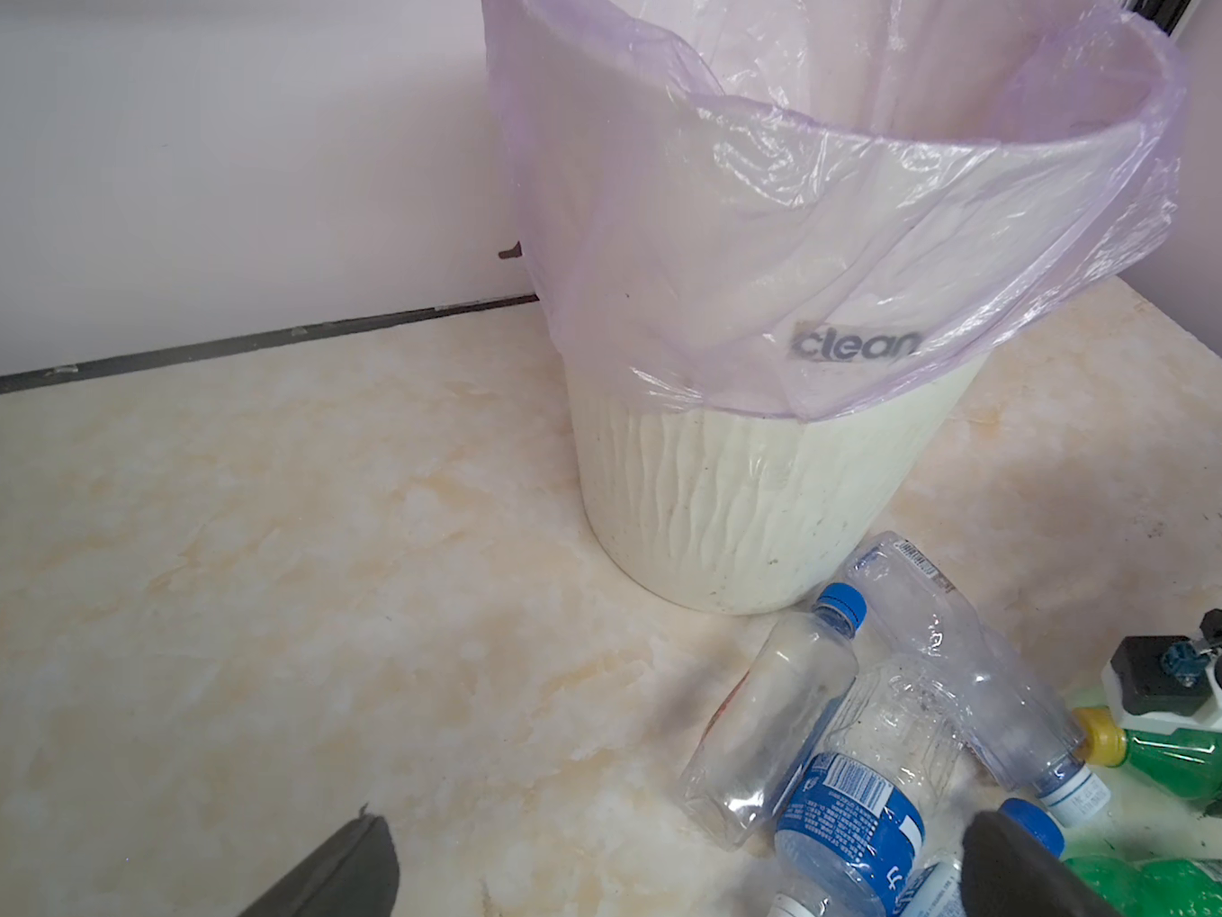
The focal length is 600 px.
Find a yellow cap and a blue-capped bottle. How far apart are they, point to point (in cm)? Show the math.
Yellow cap: pixel (1102, 750), depth ≈ 32.9 cm
Blue-capped bottle: pixel (766, 727), depth ≈ 32.1 cm
Difference in the image plane ≈ 18.5 cm
Depth difference = 32.9 - 32.1 = 0.8 cm
Straight-line distance = sqrt(difference in the image plane^2 + depth difference^2) = sqrt(18.5^2 + 0.8^2) = 18.5 cm
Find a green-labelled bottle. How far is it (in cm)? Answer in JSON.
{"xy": [1204, 765], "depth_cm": 32.4}
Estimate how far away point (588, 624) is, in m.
0.40
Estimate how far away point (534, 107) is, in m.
0.21
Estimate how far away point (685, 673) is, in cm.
38.9
